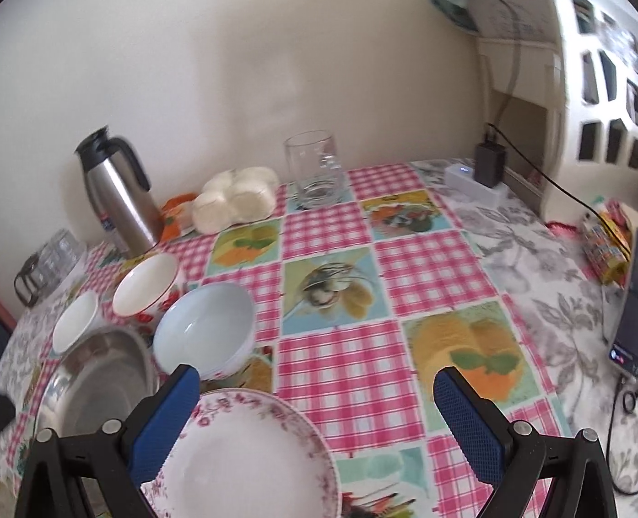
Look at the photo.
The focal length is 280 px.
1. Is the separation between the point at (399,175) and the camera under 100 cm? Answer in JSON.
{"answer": true}
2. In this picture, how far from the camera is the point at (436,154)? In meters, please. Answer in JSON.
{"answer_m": 0.574}
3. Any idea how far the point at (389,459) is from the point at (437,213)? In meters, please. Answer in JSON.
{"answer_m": 0.335}
